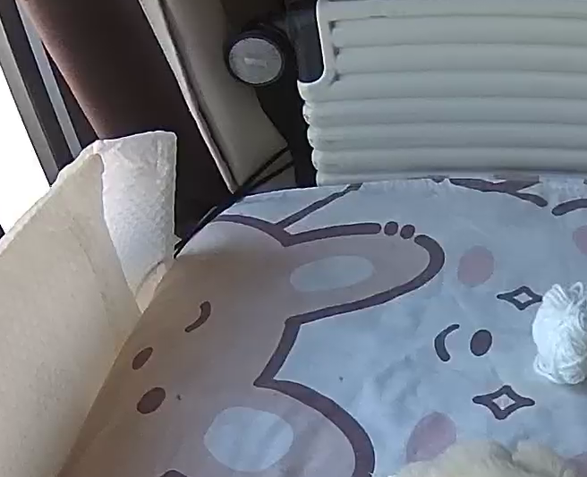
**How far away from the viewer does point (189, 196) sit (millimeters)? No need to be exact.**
663 mm

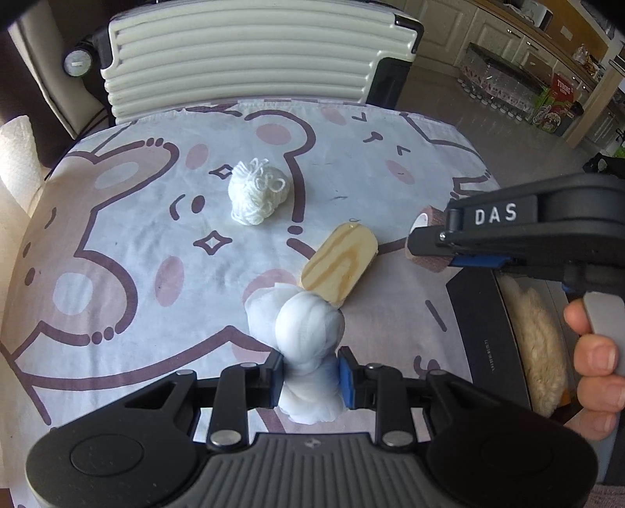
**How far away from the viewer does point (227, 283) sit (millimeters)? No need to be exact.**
252 mm

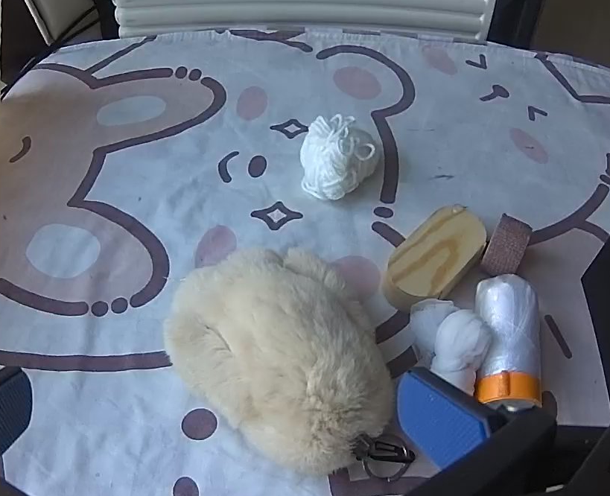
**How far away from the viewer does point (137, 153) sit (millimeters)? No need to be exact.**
458 mm

